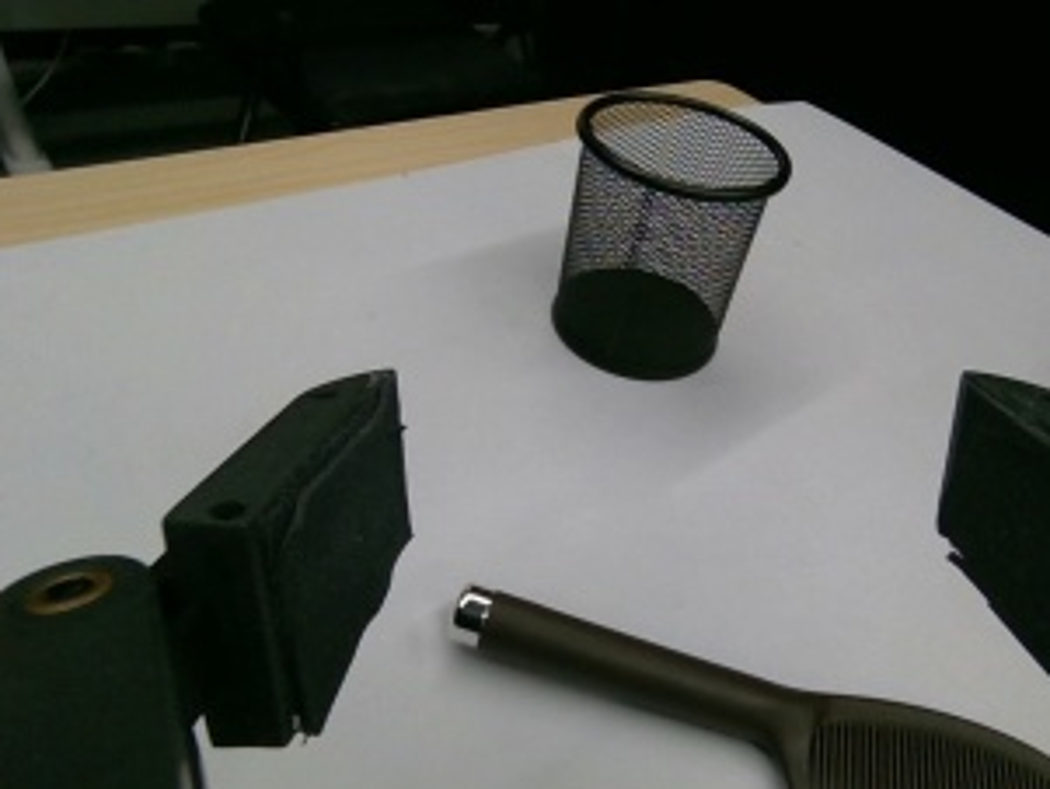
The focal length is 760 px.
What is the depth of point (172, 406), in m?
0.28
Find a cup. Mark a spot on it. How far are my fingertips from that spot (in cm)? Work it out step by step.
Where the fingertips would meet: pixel (695, 432), depth: about 11.2 cm
Cup: pixel (629, 295), depth: about 32.3 cm
Ahead = object depth - fingertip depth = 32.3 - 11.2 = 21.1 cm
Right of the fingertips: about -0.9 cm
Down from the fingertips: about -5.5 cm
Distance = sqrt(ahead^2 + right^2 + down^2) = sqrt(21.1^2 + (-0.9)^2 + (-5.5)^2) = 21.8 cm
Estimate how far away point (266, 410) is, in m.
0.29
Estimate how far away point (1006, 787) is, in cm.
23.5
